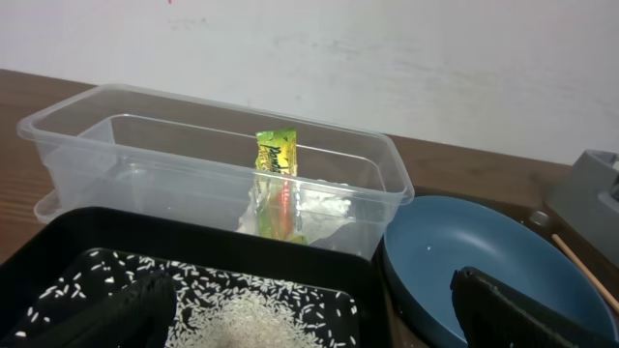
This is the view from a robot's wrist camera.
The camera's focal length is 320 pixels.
the light-blue bowl located at x=448, y=235 forward offset from fingertips along the approach axis - 9.0 in
fingertips to the black tray located at x=91, y=228 - 9.9 in
the light-blue bowl located at x=448, y=235 offset from gripper (L/R) - right by 6.3 in
